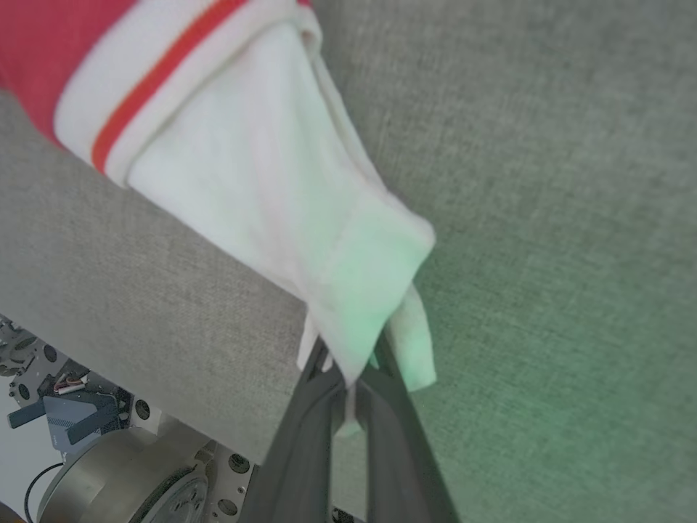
* **the spot at (x=189, y=294) depth from viewpoint:** 12.1 cm.
* **distance between the spot at (x=608, y=481) and the spot at (x=329, y=197):** 10.6 cm.
* **measured distance the spot at (x=94, y=243) to the spot at (x=226, y=409):** 7.8 cm.
* **depth order the spot at (x=255, y=98) vs the spot at (x=226, y=409) - farther:** The spot at (x=226, y=409).
